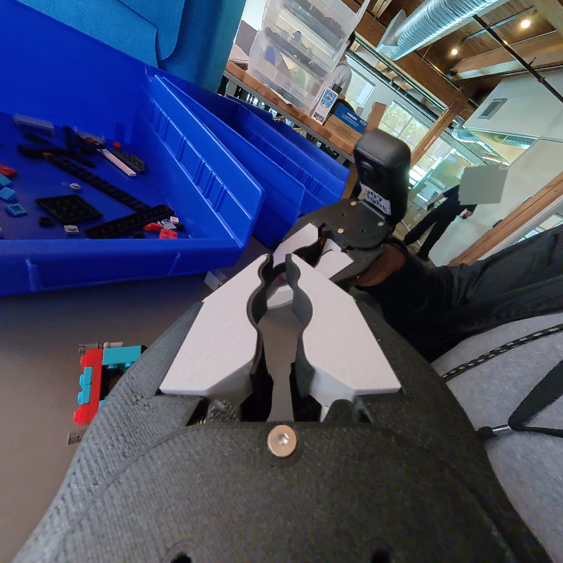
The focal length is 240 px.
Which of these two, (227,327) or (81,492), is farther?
(227,327)

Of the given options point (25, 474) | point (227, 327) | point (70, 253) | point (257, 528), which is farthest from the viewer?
point (70, 253)

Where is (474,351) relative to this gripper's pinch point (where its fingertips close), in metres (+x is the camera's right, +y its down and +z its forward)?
(0.232, 0.100, 0.133)

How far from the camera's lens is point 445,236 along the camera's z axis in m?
4.325

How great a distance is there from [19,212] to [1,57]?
0.191 meters

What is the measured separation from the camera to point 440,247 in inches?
171.37

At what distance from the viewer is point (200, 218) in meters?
0.253

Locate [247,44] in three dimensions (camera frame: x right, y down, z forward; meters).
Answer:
(-0.293, -2.038, 2.028)

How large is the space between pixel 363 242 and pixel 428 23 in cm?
483.5

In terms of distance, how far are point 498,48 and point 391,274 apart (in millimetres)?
6525

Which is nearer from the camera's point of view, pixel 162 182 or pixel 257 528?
pixel 257 528

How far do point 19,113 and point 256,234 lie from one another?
0.964ft

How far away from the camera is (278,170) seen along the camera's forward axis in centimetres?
28.5

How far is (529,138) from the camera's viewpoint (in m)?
3.691

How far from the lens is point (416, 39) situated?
367.1 centimetres

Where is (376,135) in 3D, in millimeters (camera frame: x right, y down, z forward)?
(74, -114, 186)

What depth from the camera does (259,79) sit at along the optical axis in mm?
1292

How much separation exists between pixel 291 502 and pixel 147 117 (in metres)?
0.409

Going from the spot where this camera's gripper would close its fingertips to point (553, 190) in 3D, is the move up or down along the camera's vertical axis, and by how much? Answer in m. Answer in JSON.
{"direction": "up", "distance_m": 1.152}

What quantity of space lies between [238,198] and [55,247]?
13.5cm

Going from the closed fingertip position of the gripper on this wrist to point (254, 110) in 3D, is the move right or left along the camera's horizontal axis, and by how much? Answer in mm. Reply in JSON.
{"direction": "left", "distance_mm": 68}

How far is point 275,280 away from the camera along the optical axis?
0.286 metres

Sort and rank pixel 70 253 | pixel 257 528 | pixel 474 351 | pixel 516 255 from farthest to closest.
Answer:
1. pixel 516 255
2. pixel 474 351
3. pixel 70 253
4. pixel 257 528

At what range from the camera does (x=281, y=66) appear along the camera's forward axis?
125.7 centimetres

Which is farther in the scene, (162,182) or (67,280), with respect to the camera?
(162,182)

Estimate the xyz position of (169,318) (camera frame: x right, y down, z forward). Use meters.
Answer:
(-0.091, 0.030, 0.192)

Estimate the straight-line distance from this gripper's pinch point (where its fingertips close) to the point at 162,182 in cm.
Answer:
23.7
